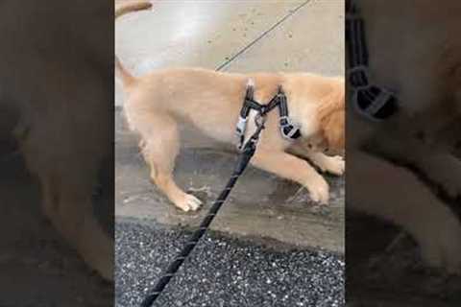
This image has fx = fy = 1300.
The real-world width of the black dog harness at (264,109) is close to 0.13 m.
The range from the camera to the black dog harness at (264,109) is 2.82 m.
